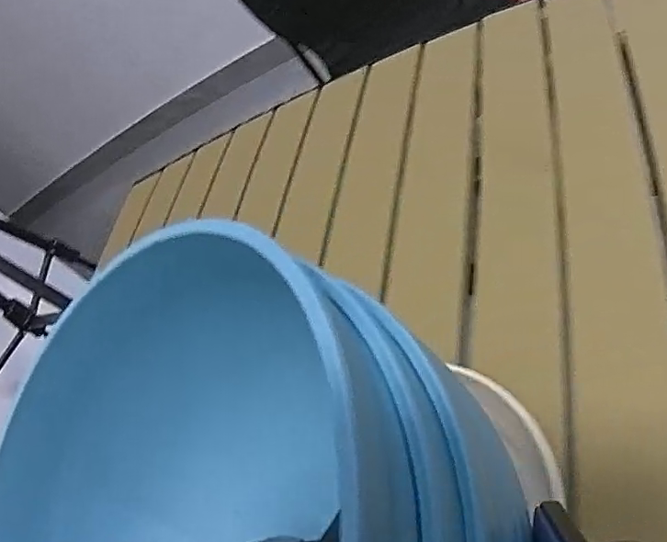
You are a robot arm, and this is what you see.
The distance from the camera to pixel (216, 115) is 2153 mm.
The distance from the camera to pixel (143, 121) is 2353 mm.
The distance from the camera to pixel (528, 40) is 457 mm.
